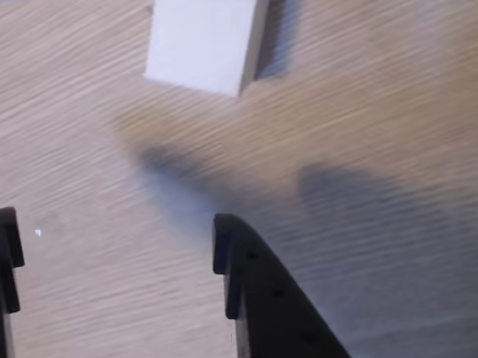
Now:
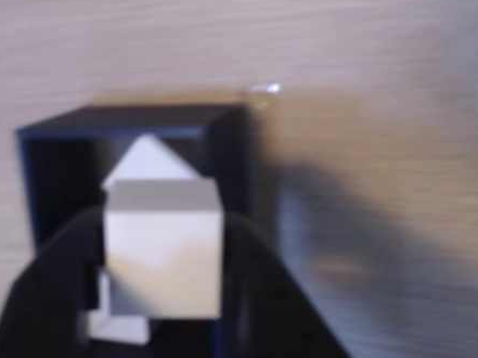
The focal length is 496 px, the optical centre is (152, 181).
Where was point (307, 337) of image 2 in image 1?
on the gripper
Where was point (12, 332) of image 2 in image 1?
on the gripper
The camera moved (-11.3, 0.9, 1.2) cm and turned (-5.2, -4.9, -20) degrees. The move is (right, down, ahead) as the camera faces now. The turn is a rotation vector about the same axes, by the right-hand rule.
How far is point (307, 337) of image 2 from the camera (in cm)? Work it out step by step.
Same point in image 1: it moves with the camera, so can't triangulate
Estimated depth ≈ 8.1 cm
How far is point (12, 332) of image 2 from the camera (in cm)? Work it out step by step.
Same point in image 1: it moves with the camera, so can't triangulate
Estimated depth ≈ 8.3 cm
